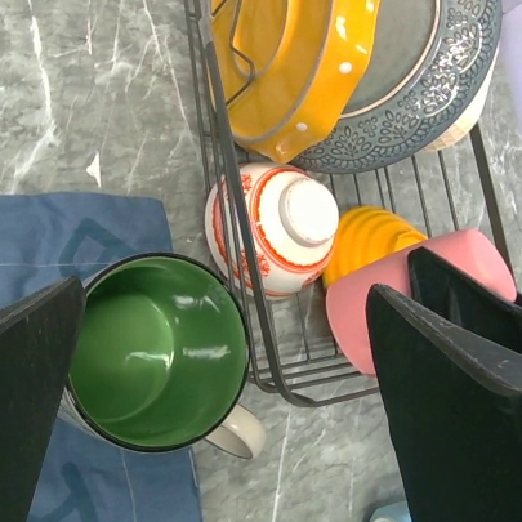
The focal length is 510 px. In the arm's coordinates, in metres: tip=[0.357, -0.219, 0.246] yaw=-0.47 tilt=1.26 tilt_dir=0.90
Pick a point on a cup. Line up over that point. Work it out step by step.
Cup: at (157, 378)
Where the gripper would land: (55, 349)
Gap right in the picture ≈ 0.068 m
Gap up in the picture ≈ -0.016 m
Picture right, in the arm's axes = (cos(yaw), sin(yaw)) = (cos(-0.47), sin(-0.47)) = (0.892, -0.453)
Picture up, in the arm's axes = (-sin(yaw), cos(yaw)) = (0.453, 0.892)
Move = gap right × picture right + gap up × picture up = 0.068 × (0.892, -0.453) + (-0.016) × (0.453, 0.892) = (0.053, -0.045) m
Goal = tip + move = (0.357, -0.219) + (0.053, -0.045) = (0.410, -0.264) m
Length of the move = √(0.053² + (-0.045)²) = 0.070 m
Lined up before the move (within 0.02 m)? 0.070 ≥ 0.02, so no
